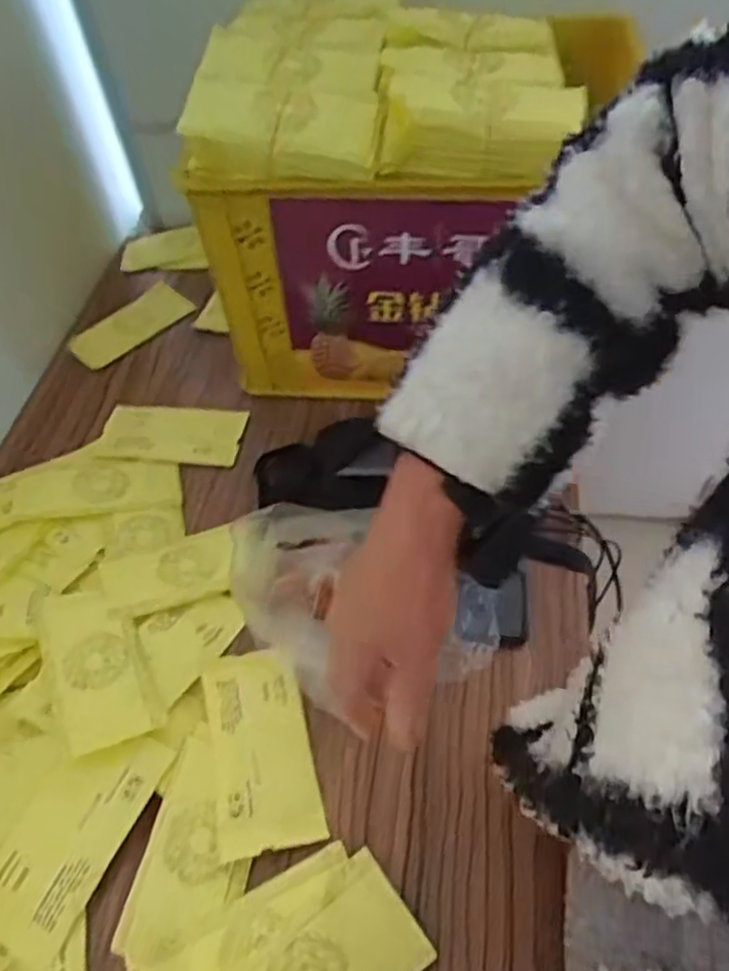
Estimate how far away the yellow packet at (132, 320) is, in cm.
101.0
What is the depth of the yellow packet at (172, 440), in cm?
88.4
